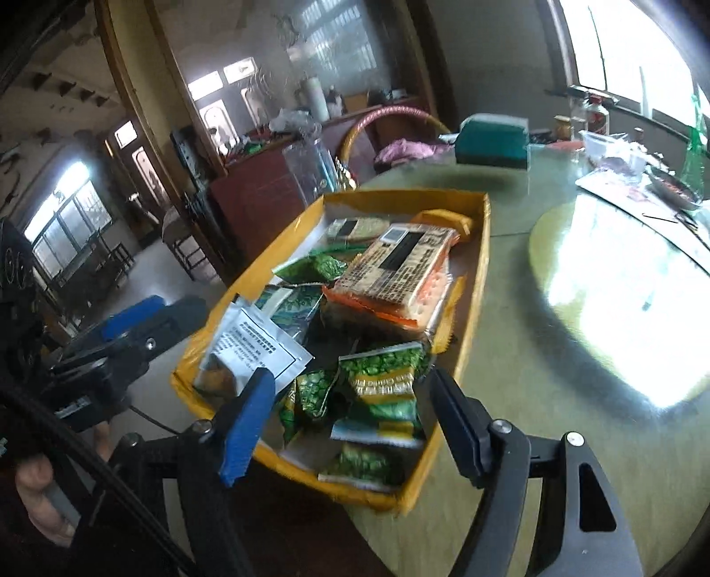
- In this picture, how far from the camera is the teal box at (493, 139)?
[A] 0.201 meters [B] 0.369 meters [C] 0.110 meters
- B
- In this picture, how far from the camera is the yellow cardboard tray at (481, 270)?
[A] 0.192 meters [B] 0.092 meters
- A
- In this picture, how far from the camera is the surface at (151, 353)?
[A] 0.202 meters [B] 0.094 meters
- B
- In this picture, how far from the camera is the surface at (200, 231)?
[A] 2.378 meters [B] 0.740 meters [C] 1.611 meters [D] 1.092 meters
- D
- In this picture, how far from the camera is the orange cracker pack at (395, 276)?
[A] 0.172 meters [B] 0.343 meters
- A
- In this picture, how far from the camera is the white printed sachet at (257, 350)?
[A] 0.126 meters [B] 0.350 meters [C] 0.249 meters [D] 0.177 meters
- D
